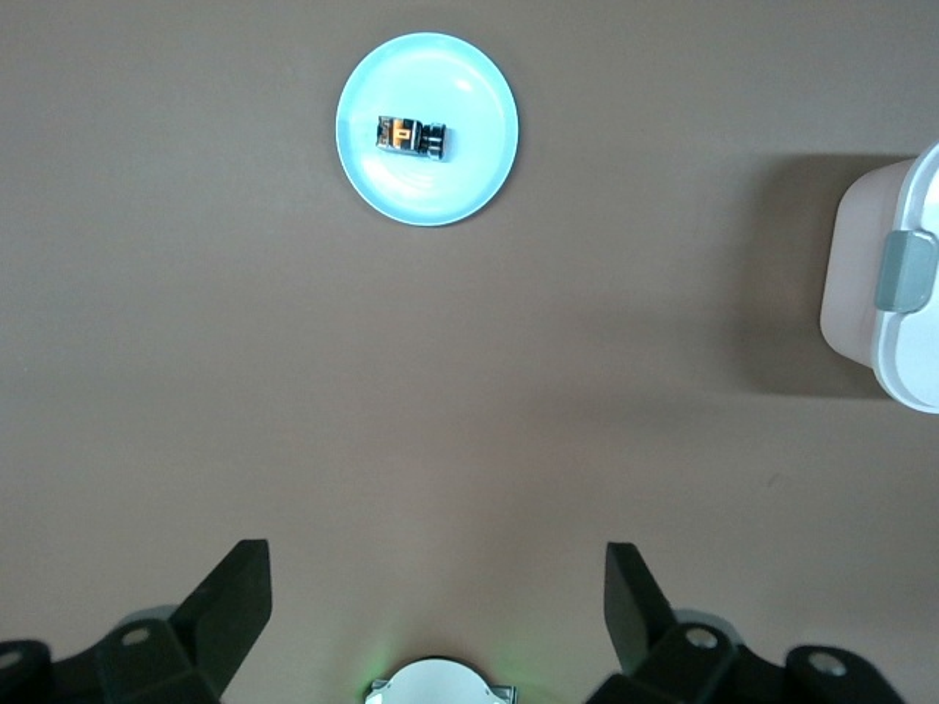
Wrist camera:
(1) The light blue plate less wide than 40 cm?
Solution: Yes.
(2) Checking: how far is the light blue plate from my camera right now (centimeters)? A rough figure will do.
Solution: 57
